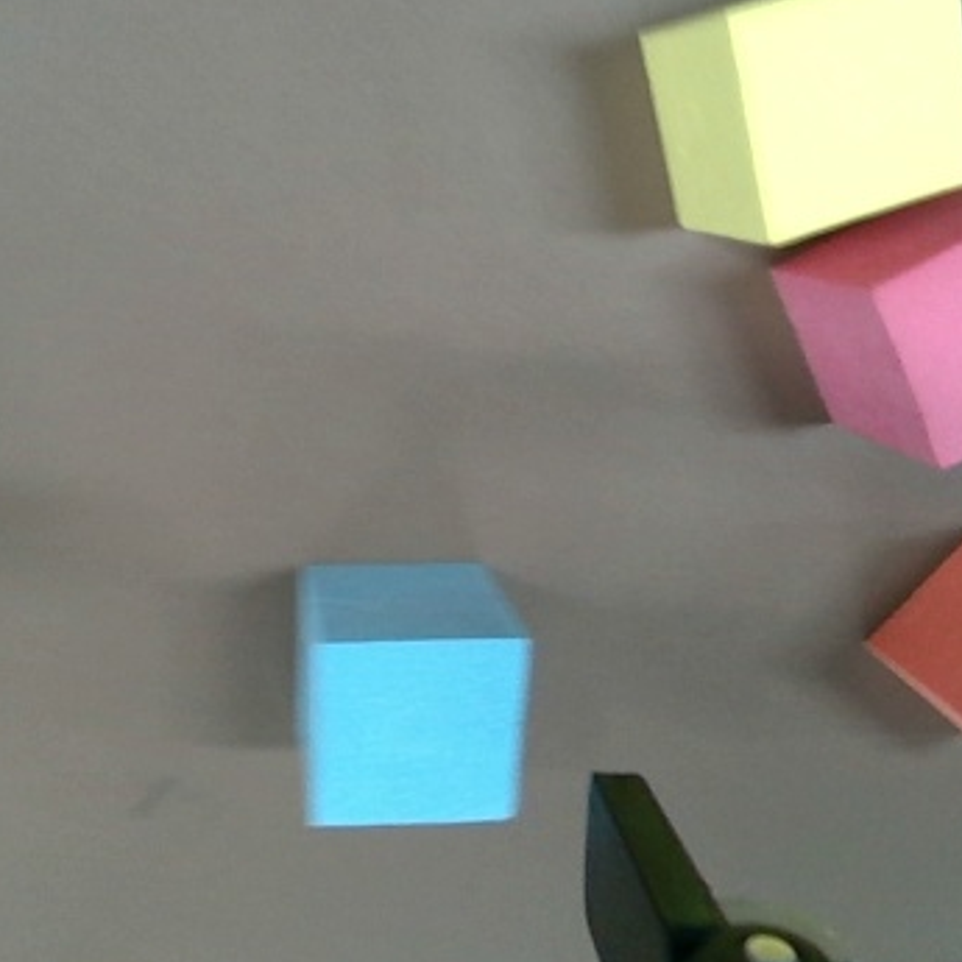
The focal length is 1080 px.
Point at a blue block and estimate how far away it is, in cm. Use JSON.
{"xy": [416, 651], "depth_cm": 29.9}
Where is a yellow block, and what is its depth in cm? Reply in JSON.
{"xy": [818, 104], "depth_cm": 27.2}
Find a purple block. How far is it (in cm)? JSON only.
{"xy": [949, 316], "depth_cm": 29.0}
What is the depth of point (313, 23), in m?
0.316
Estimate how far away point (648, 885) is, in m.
0.120
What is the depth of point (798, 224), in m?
0.280
